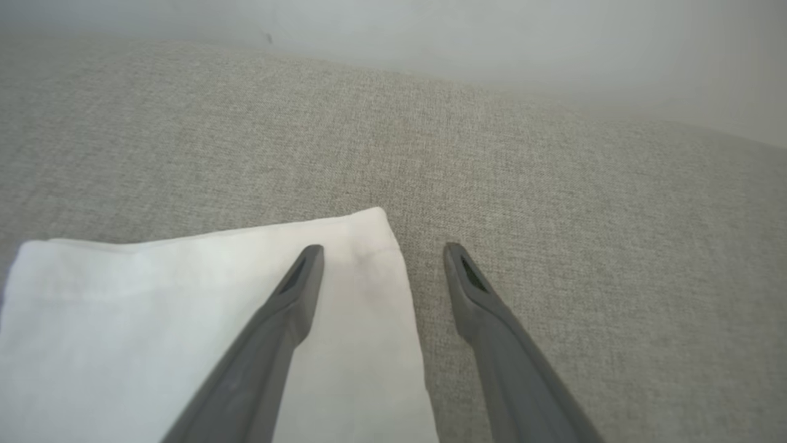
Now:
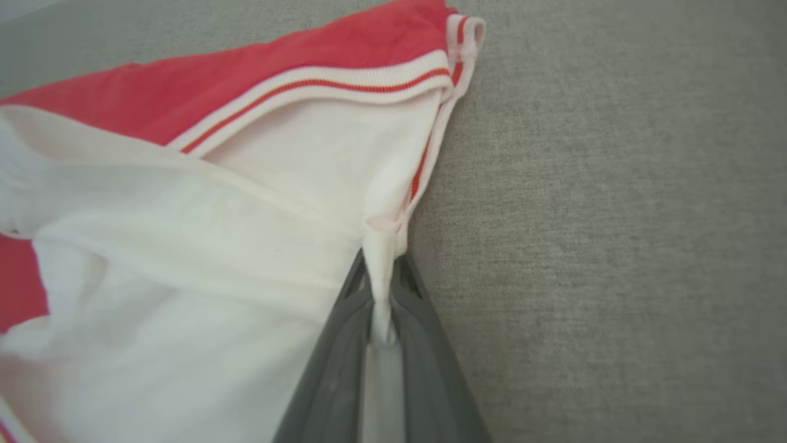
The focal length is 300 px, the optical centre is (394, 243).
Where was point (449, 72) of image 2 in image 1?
out of view
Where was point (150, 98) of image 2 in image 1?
out of view
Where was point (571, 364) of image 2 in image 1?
out of view
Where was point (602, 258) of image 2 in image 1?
out of view
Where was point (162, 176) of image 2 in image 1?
out of view
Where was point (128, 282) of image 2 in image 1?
out of view
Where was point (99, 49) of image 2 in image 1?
out of view
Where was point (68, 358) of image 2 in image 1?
out of view
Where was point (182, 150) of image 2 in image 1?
out of view
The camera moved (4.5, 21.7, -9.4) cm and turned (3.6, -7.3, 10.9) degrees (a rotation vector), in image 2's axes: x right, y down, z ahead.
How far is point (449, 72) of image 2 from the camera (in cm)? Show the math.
Same point in image 1: out of view, so can't triangulate
Depth by eye: about 10.5 cm
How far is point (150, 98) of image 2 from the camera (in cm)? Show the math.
Same point in image 1: out of view, so can't triangulate
Depth by eye: about 11.9 cm
